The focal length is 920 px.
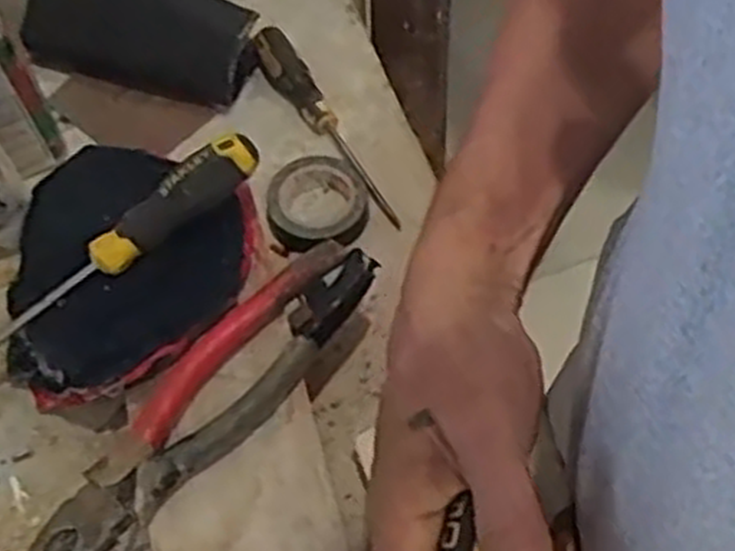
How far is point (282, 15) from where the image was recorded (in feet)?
2.324

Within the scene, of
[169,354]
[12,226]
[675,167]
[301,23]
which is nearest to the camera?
[675,167]

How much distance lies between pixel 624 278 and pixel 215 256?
276mm

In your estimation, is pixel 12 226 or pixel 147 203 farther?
pixel 12 226

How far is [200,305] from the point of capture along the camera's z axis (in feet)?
1.706

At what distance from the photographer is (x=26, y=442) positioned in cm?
55.1

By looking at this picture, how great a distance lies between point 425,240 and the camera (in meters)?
0.368

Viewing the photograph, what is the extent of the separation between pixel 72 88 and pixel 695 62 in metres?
0.521

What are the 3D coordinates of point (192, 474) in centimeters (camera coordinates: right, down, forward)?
(-8.6, 9.9, 47.4)

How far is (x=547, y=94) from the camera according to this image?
1.298 ft

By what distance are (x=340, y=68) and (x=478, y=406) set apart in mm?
418

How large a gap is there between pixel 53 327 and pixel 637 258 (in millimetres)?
356

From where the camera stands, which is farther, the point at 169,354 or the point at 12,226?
the point at 12,226

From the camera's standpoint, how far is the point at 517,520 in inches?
12.18

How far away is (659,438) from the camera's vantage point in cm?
28.8

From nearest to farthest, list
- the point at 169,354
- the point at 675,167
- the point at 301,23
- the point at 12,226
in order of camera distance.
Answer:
the point at 675,167 < the point at 169,354 < the point at 12,226 < the point at 301,23

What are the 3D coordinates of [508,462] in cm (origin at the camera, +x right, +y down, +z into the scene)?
(4.9, 6.5, 31.3)

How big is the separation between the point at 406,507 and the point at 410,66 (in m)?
0.634

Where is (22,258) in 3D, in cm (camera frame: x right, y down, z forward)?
(-20.8, -1.0, 59.2)

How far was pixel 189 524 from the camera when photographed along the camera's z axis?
18.40 inches

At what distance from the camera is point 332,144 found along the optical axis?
643 millimetres

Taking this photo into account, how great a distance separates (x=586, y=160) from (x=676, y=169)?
5.80 inches
